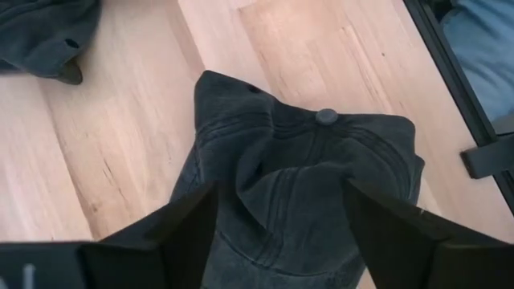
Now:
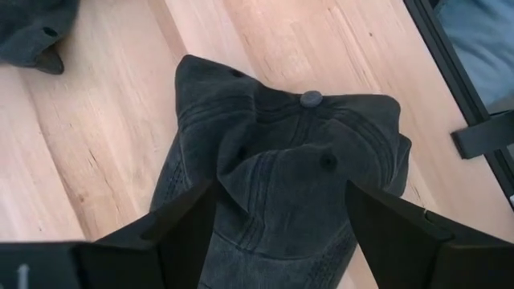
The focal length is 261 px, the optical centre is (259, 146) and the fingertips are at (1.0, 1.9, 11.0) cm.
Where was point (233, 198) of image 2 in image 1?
[252, 215]
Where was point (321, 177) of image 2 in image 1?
[340, 196]
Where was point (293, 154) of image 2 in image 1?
[313, 172]
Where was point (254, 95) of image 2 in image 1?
[271, 111]
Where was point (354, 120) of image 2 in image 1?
[371, 140]
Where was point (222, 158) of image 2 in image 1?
[241, 174]
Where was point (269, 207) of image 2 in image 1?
[288, 224]
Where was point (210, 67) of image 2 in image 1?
[229, 83]
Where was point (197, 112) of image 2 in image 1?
[218, 128]
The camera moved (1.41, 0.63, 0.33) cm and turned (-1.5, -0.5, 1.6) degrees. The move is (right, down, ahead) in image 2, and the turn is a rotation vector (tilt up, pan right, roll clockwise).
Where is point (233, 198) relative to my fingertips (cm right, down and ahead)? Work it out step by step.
Same point in image 1: (252, 215)
Lens distortion: small
With the camera's turn undone = (252, 215) rotated by (1.5, 0.5, -1.6) degrees = (256, 208)
Parallax in x = 256 - 233 = 23 px
Pixels from centre = 256 - 259 = -3 px
Depth = (focal length * move right - pixels from centre * move ahead) / parallax = (261 * 1.41 - (-3) * 0.33) / 23 = (368.01 - (-0.99)) / 23 = 369 / 23 = 16.0 cm
Right of the camera = (x - centre x) * depth / focal length = (233 - 259) * 16.0 / 261 = -1.6 cm
Down from the camera = (y - centre y) * depth / focal length = (198 - 146) * 16.0 / 261 = 3.2 cm
Offset = (right, down, depth) - fingertips = (-1.6, 3.2, 16.0) - (1.0, 1.9, 11.0) = (-2.6, 1.3, 5.0) cm
Would the fingertips close on that exact spot? no
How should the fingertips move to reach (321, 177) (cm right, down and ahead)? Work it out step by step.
Same point in image 1: (340, 196)
Lens distortion: small
With the camera's turn undone = (340, 196) rotated by (1.5, 0.5, -1.6) degrees = (343, 187)
Parallax in x = 343 - 321 = 22 px
Pixels from centre = 343 - 259 = 84 px
Depth = (focal length * move right - pixels from centre * move ahead) / parallax = (261 * 1.41 - 84 * 0.33) / 22 = (368.01 - 27.72) / 22 = 340.29 / 22 = 15.5 cm
Right of the camera = (x - centre x) * depth / focal length = (321 - 259) * 15.5 / 261 = 3.7 cm
Down from the camera = (y - centre y) * depth / focal length = (177 - 146) * 15.5 / 261 = 1.8 cm
Offset = (right, down, depth) - fingertips = (3.7, 1.8, 15.5) - (1.0, 1.9, 11.0) = (2.7, -0.1, 4.5) cm
Would the fingertips close on that exact spot? no
